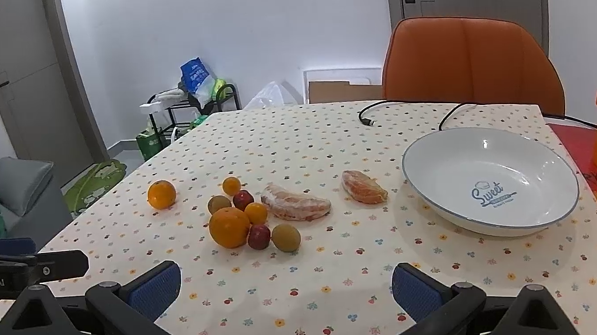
To put the white bowl located at (498,183) dead centre, is aiming the camera a bit more to the right the correct fix? yes
If you were aiming the camera, would you swing it left or right to put the white bowl located at (498,183) dead centre? right
